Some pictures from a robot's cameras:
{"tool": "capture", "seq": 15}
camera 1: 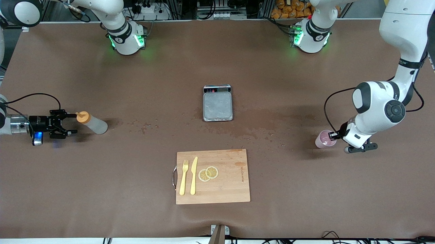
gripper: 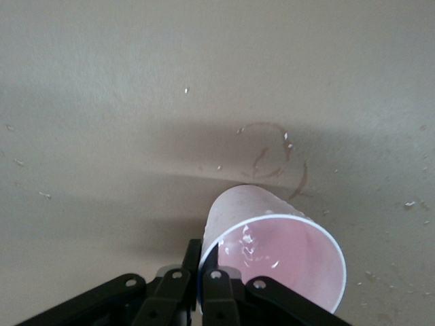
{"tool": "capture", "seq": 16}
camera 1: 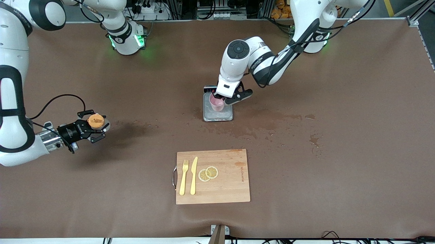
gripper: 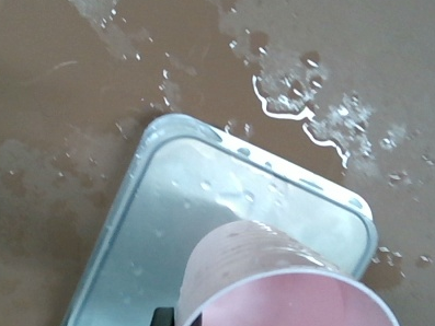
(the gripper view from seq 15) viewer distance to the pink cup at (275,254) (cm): 19.4
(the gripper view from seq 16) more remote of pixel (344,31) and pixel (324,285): pixel (344,31)
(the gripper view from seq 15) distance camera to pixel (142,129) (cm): 19.9
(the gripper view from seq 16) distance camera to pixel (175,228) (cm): 22.5
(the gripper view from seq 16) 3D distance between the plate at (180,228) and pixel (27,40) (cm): 13.5
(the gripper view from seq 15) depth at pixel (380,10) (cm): 19.3
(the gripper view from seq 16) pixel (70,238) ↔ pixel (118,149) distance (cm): 6.4
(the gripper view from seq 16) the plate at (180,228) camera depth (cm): 22.5
